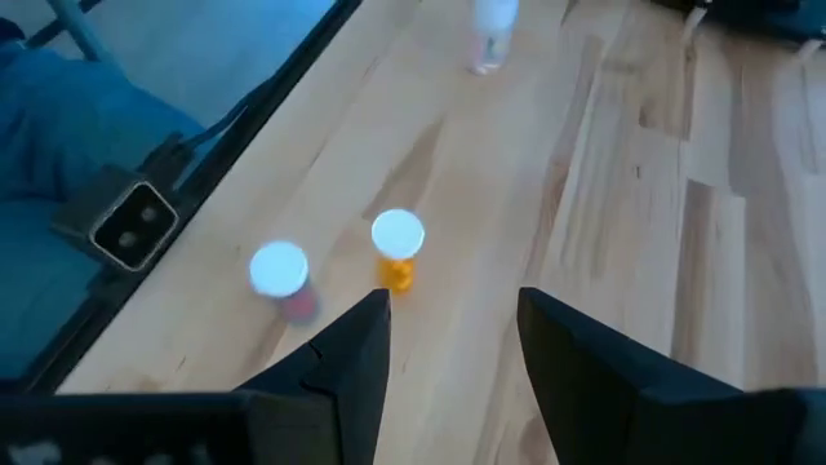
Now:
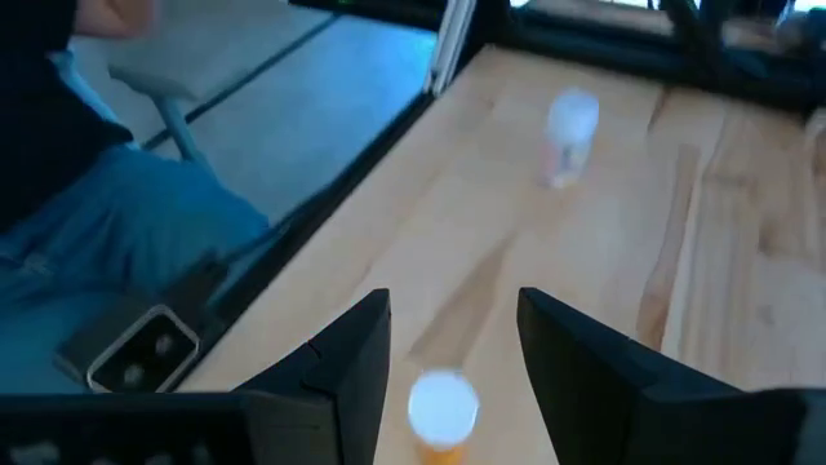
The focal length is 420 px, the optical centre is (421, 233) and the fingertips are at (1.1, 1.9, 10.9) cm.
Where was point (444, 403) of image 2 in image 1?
[399, 228]
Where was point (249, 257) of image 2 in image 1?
[210, 142]
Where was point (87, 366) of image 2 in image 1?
[87, 229]
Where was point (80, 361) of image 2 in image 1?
[79, 226]
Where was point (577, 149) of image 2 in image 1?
[500, 39]
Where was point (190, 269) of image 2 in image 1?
[158, 150]
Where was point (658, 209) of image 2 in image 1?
[565, 93]
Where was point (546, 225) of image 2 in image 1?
[472, 108]
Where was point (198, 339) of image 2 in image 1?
[176, 212]
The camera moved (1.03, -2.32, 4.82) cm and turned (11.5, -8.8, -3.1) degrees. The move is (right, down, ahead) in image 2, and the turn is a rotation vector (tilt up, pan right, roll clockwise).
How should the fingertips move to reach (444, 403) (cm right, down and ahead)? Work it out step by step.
Match in image 1: (399, 228)
Lens distortion: small
Without the rotation = (399, 228) rotated by (-11.5, 8.8, 3.1) degrees = (462, 314)
Parallax in y = 314 - 403 = -89 px
Pixels from centre = 314 - 233 = 81 px
Depth = (focal length × move down - pixels from centre × move ahead) / parallax = (420 × (-2.32) - 81 × 4.82) / (-89) = (-974.4 - 390.42) / (-89) = -1364.82 / (-89) = 15.3 cm
Right of the camera = (x - centre x) × depth / focal length = (444 - 421) × 15.3 / 420 = 0.8 cm
Down from the camera = (y - centre y) × depth / focal length = (403 - 233) × 15.3 / 420 = 6.2 cm
From the fingertips = (right, down, depth) - fingertips = (0.8, 6.2, 15.3) - (1.1, 1.9, 10.9) = (-0.3, 4.3, 4.4) cm
Between the fingers? no
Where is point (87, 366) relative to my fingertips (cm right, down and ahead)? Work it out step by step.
Match in image 1: (87, 229)
Lens distortion: small
Without the rotation = (87, 229) rotated by (-11.5, 8.8, 3.1) degrees = (176, 295)
Parallax in x = 176 - 87 = 89 px
Pixels from centre = 176 - 421 = -245 px
Depth = (focal length × move right - pixels from centre × move ahead) / parallax = (420 × 1.03 - (-245) × 4.82) / 89 = (432.6 - (-1180.9)) / 89 = 1613.5 / 89 = 18.1 cm
Right of the camera ≈ -14.7 cm
Down from the camera ≈ 5.8 cm
From the fingertips = (right, down, depth) - fingertips = (-14.7, 5.8, 18.1) - (1.1, 1.9, 10.9) = (-15.8, 3.9, 7.2) cm
Between the fingers? no
